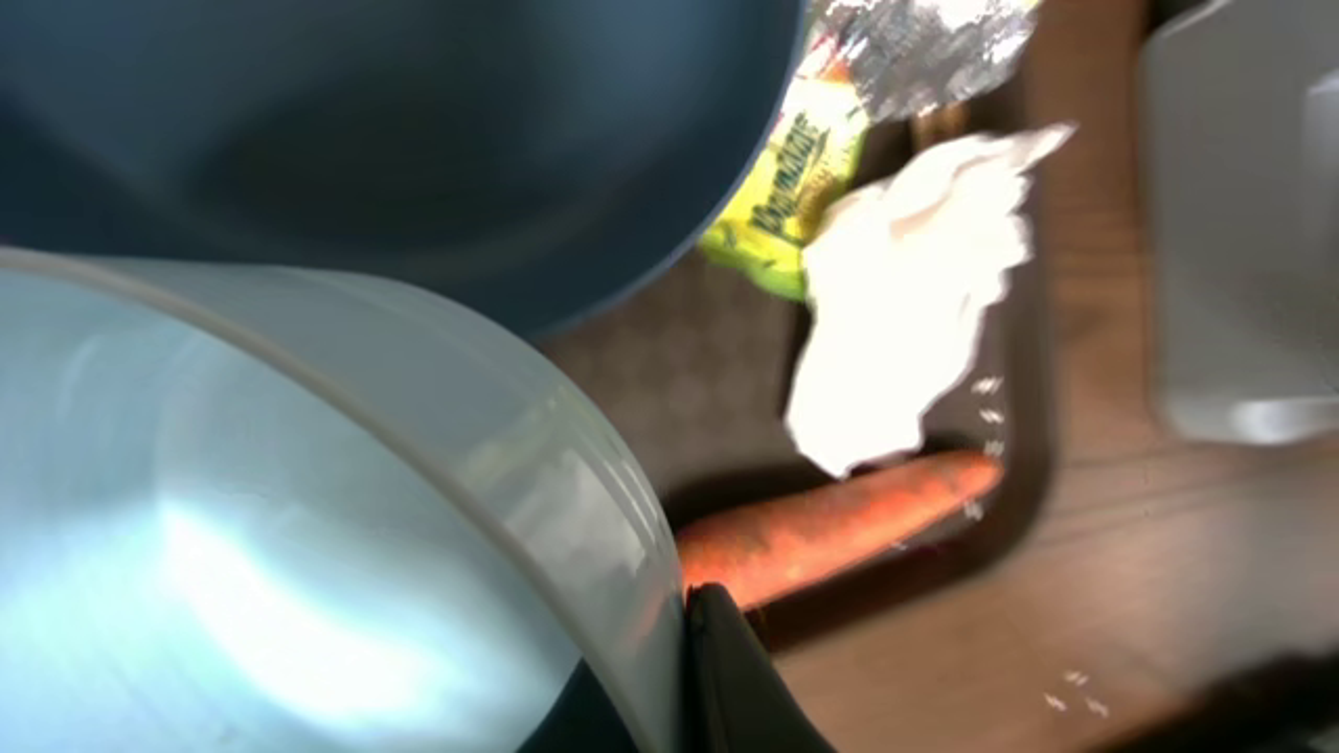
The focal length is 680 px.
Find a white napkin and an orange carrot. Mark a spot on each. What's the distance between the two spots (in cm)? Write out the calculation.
White napkin: at (913, 252), depth ≈ 21.3 cm
Orange carrot: at (783, 542), depth ≈ 20.1 cm
Gap in the image plane ≈ 9.8 cm
Depth gap = 21.3 - 20.1 = 1.2 cm
Total distance = √(gap in the image plane² + depth gap²) = √(9.8² + 1.2²) = 9.9 cm
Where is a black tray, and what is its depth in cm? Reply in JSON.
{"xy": [681, 362], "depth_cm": 21.5}
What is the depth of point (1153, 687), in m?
0.304
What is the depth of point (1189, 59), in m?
0.261
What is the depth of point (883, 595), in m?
0.245
